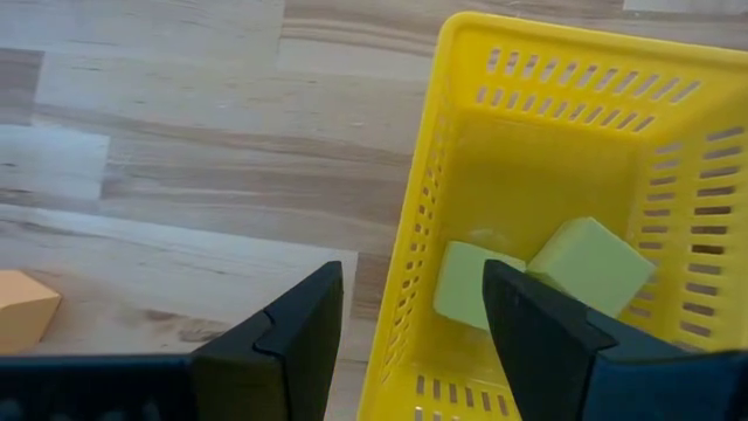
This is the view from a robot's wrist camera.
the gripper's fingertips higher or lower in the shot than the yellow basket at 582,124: lower
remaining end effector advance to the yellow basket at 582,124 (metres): 0.082
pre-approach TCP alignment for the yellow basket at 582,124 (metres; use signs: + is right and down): 0.082, -0.032
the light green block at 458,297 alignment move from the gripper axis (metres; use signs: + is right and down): 0.020, 0.029
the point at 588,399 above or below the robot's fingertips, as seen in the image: below
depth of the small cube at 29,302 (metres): 0.186
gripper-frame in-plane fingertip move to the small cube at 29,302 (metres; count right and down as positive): -0.184, 0.051
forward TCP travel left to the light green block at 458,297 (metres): 0.033
